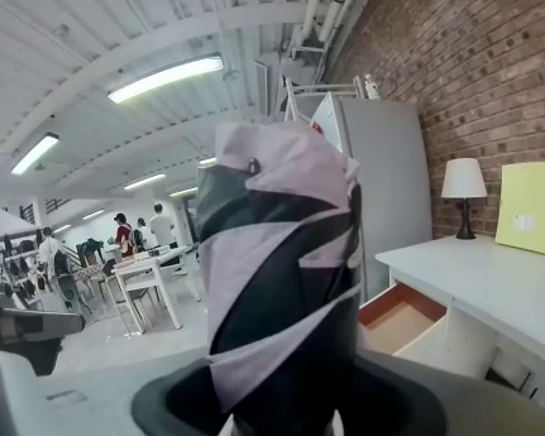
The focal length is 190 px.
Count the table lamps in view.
One lamp
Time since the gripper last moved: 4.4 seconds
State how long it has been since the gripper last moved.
It has been 4.4 seconds since the gripper last moved.
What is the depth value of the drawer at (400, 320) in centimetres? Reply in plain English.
Maybe 59.7 centimetres.
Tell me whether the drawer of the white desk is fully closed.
No, the drawer is pulled open.
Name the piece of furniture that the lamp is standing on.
The lamp is standing on the white desk.
